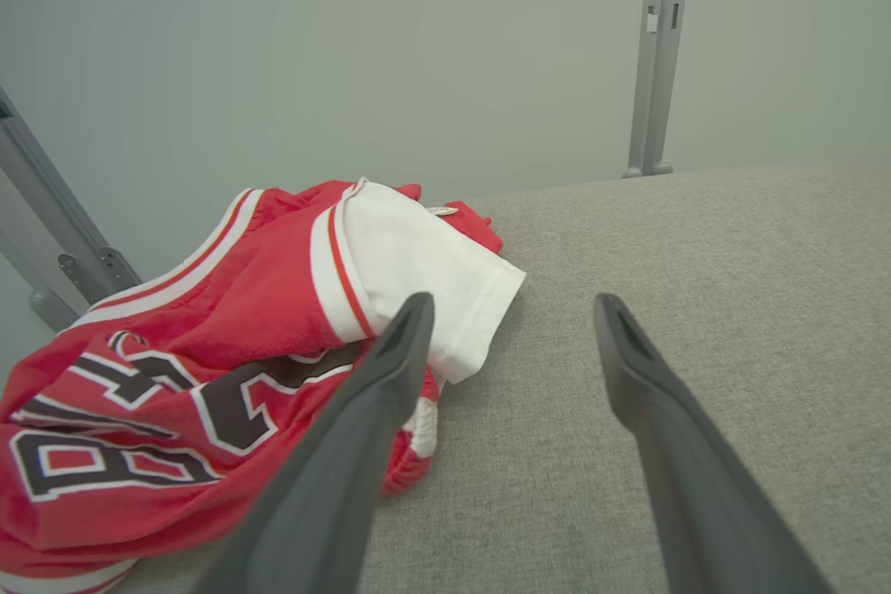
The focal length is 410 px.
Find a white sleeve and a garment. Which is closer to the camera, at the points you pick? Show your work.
White sleeve: pixel (414, 256), depth ~ 20.4 cm
Garment: pixel (135, 438), depth ~ 14.0 cm
Compare the depths: 14.0 < 20.4
Answer: garment
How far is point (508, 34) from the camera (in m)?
0.557
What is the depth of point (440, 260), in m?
0.211
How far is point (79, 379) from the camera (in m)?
0.130
